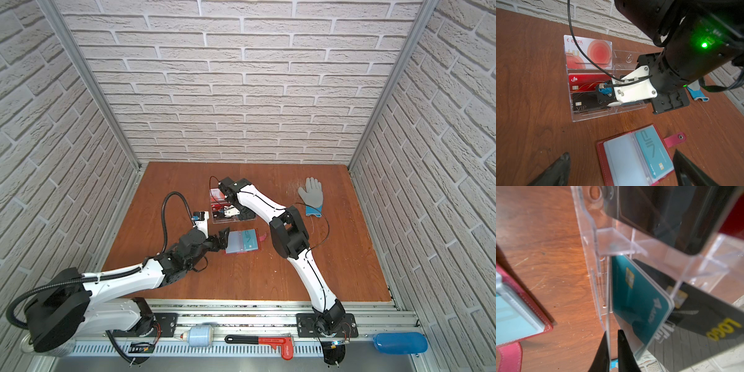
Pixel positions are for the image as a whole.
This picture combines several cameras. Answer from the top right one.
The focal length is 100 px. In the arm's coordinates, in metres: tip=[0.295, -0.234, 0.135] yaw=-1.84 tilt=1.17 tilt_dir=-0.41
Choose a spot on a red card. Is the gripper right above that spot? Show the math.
Red card: pixel (585, 82)
Spot straight below the gripper: (599, 172)
Offset right in the image ≈ -0.054 m
Offset up in the image ≈ 0.133 m
Image right, in the arm's axes = (cos(yaw), sin(yaw)) = (cos(-1.84), sin(-1.84)) = (-0.266, -0.964)
Image up, in the arm's axes = (-sin(yaw), cos(yaw)) = (0.964, -0.266)
Move = offset right × image right + offset up × image up = -0.054 × (-0.266, -0.964) + 0.133 × (0.964, -0.266) = (0.143, 0.017) m
Target = tip + move = (0.295, -0.234) + (0.143, 0.017) = (0.438, -0.217) m
Length of the move = √(0.143² + 0.017²) = 0.144 m
Lined up (within 0.02 m)? 0.144 ≥ 0.02, so no
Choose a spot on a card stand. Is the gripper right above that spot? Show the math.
Card stand: pixel (588, 116)
Spot straight below the gripper: (599, 172)
Offset right in the image ≈ -0.037 m
Offset up in the image ≈ 0.098 m
Image right, in the arm's axes = (cos(yaw), sin(yaw)) = (cos(-1.84), sin(-1.84)) = (-0.266, -0.964)
Image up, in the arm's axes = (-sin(yaw), cos(yaw)) = (0.964, -0.266)
Move = offset right × image right + offset up × image up = -0.037 × (-0.266, -0.964) + 0.098 × (0.964, -0.266) = (0.104, 0.010) m
Target = tip + move = (0.295, -0.234) + (0.104, 0.010) = (0.399, -0.224) m
Length of the move = √(0.104² + 0.010²) = 0.104 m
Lined up (within 0.02 m)? 0.104 ≥ 0.02, so no
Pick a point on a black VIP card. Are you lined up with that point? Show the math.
Black VIP card: pixel (584, 104)
Spot straight below the gripper: (599, 172)
Offset right in the image ≈ -0.051 m
Offset up in the image ≈ 0.109 m
Image right, in the arm's axes = (cos(yaw), sin(yaw)) = (cos(-1.84), sin(-1.84)) = (-0.266, -0.964)
Image up, in the arm's axes = (-sin(yaw), cos(yaw)) = (0.964, -0.266)
Move = offset right × image right + offset up × image up = -0.051 × (-0.266, -0.964) + 0.109 × (0.964, -0.266) = (0.119, 0.020) m
Target = tip + move = (0.295, -0.234) + (0.119, 0.020) = (0.414, -0.214) m
Length of the move = √(0.119² + 0.020²) = 0.121 m
Lined up (within 0.02 m)? 0.121 ≥ 0.02, so no
